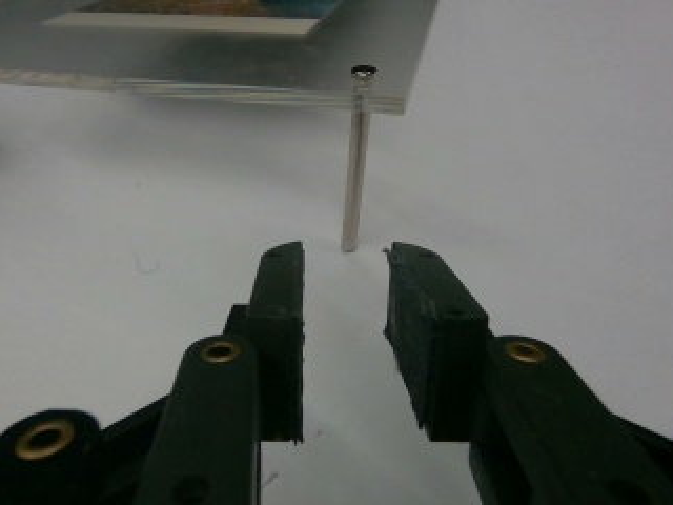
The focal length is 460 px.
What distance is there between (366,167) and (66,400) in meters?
0.15

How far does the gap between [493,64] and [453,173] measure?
0.326 ft

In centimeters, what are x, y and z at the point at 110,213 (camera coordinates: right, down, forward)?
(-10.4, -1.8, 20.3)

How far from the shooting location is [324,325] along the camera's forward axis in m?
0.16

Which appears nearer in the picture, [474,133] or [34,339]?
[34,339]

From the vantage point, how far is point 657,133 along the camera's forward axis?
0.722ft

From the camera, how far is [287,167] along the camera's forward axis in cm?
21.8

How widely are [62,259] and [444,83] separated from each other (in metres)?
0.21

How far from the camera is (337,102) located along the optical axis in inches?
5.27

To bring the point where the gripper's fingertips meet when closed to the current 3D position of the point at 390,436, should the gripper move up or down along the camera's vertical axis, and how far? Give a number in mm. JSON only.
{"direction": "down", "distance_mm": 48}

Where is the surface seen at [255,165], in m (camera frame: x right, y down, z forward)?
(-0.040, -0.043, 0.221)

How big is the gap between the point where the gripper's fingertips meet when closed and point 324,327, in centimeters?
5.3

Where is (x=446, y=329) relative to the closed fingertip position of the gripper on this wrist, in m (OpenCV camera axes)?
(0.015, 0.005, -0.042)

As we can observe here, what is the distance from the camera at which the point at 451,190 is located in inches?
7.98

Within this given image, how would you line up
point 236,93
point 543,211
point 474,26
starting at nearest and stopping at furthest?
point 236,93, point 543,211, point 474,26

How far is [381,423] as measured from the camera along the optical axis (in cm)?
13.9

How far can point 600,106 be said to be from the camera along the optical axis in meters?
0.24

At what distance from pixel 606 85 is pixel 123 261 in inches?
10.03

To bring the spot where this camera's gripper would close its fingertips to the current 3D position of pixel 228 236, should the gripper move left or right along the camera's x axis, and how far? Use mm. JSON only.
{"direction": "left", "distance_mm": 48}

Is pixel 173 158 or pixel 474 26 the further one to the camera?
pixel 474 26

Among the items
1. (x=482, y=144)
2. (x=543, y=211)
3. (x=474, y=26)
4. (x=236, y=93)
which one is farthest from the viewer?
(x=474, y=26)

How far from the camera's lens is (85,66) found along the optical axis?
158mm

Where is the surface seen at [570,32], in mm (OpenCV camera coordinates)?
(142, -133, 284)

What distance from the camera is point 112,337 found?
0.16 metres

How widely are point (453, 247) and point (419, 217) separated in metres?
0.02

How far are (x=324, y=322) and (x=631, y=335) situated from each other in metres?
0.10

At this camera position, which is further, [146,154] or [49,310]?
[146,154]
